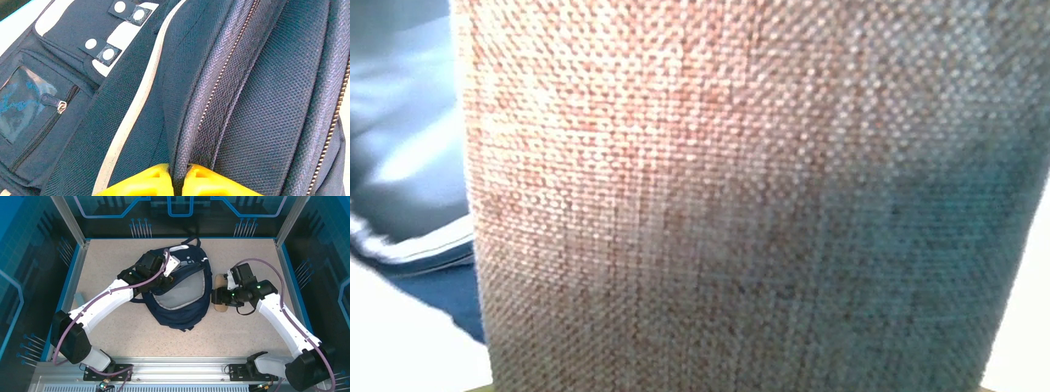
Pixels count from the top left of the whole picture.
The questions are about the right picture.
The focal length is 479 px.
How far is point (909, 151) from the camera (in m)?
0.049
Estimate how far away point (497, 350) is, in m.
0.061
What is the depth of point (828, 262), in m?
0.051
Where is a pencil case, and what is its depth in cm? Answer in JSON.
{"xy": [744, 199], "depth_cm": 5.0}
